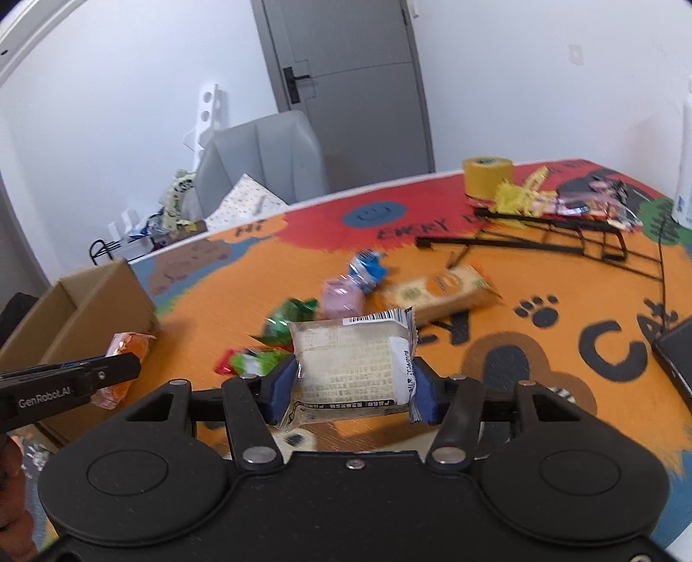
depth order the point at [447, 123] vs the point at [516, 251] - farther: point at [447, 123]
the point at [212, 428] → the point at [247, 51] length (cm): 198.7
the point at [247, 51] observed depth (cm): 144.3
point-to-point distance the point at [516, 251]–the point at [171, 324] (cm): 41.1
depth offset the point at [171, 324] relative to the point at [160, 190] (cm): -145.8
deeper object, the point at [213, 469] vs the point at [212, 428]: point at [212, 428]
